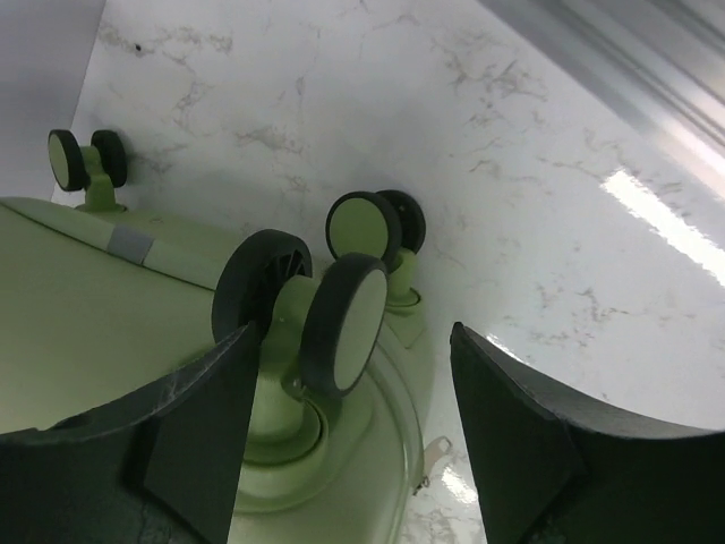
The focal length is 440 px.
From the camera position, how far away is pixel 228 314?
156 mm

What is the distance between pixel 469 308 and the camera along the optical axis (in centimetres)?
32.8

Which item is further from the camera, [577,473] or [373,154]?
[373,154]

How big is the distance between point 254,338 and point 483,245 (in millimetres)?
210

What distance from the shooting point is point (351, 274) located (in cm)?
15.5

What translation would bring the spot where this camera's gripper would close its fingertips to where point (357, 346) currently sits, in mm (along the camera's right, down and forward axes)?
(1, 6, 14)

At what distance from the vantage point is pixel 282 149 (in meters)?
0.35

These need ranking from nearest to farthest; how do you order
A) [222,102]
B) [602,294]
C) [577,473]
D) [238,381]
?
[577,473], [238,381], [602,294], [222,102]

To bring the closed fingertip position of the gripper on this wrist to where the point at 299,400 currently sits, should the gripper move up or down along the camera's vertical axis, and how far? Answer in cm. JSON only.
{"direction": "down", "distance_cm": 2.6}

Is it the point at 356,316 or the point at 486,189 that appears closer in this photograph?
the point at 356,316

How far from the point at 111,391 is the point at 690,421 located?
342 millimetres

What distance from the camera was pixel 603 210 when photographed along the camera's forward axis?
27.2 centimetres

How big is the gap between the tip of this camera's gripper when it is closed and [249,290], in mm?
41

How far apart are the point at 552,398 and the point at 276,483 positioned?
0.12 metres

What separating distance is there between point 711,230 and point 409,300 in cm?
18.8

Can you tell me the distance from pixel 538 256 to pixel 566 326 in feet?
0.17

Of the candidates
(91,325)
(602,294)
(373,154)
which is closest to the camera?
(91,325)

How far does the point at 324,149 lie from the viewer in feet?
1.11

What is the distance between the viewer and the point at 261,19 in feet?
1.07

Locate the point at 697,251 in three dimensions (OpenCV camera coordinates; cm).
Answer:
(19.9, -1.3, 25.8)

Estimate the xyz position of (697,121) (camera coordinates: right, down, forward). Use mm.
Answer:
(186, -83, 241)

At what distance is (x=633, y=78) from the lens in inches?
9.78

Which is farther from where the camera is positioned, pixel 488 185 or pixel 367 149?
pixel 367 149

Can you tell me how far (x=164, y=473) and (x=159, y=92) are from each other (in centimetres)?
39.3

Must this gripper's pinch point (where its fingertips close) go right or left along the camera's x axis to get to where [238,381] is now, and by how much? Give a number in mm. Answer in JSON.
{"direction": "left", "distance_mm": 32}

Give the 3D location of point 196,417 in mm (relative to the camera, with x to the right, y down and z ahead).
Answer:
(-34, 30, 92)

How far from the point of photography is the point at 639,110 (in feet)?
0.82
